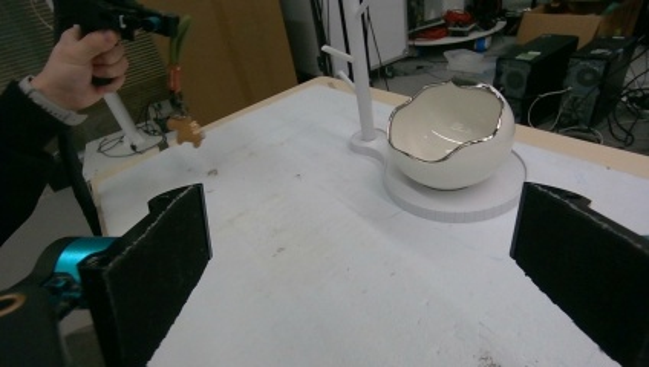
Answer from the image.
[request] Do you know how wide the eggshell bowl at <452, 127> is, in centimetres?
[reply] roughly 12.8 centimetres
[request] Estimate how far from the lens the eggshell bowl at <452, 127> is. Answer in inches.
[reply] roughly 15.8 inches
